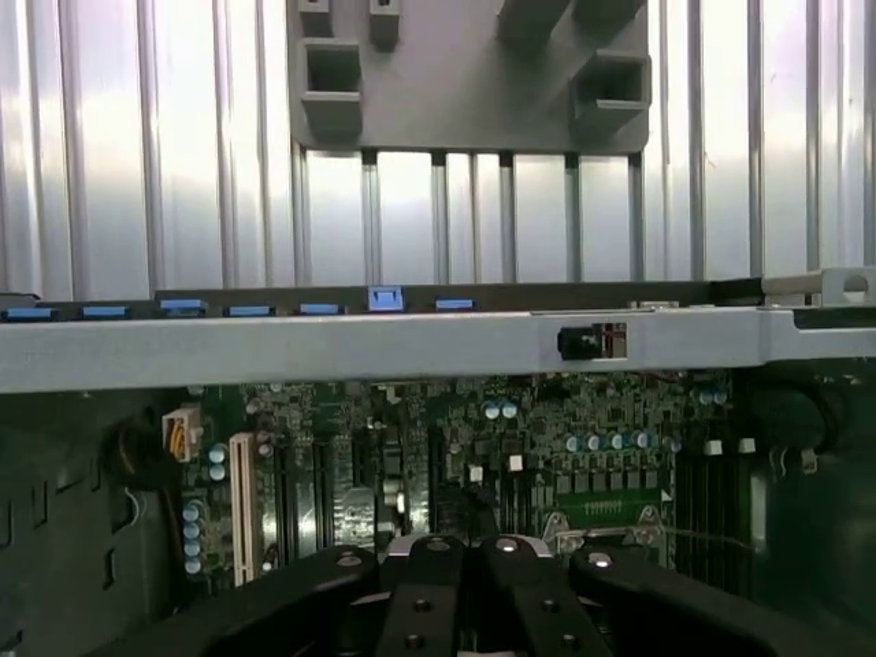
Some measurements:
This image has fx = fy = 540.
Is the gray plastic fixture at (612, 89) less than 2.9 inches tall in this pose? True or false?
True
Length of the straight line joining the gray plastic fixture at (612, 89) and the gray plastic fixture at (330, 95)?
Straight line: 6 inches.
